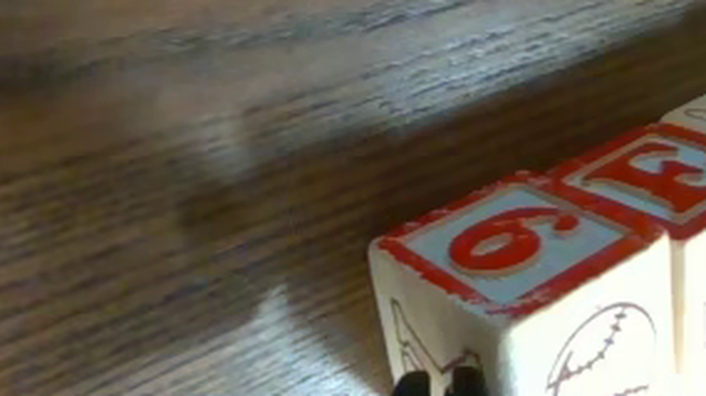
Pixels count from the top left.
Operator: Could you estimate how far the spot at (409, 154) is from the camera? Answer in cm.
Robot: 11.3 centimeters.
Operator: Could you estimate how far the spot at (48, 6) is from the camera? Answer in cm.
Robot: 8.4 centimeters.
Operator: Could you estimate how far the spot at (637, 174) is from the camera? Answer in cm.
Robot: 11.8 centimeters.
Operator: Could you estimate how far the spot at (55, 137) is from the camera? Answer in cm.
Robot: 8.9 centimeters.
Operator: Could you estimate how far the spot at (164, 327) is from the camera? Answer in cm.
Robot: 10.2 centimeters.
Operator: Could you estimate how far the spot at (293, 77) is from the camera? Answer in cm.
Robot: 10.0 centimeters.
